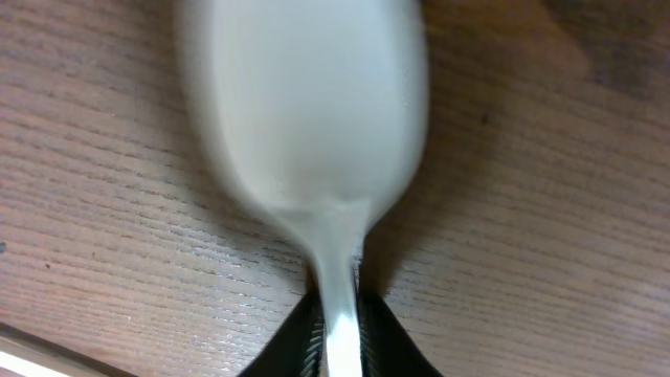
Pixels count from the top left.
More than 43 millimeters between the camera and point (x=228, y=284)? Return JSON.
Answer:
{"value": true}
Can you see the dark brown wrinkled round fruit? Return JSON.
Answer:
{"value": false}
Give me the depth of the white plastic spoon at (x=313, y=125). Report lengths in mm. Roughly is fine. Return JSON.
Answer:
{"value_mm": 66}
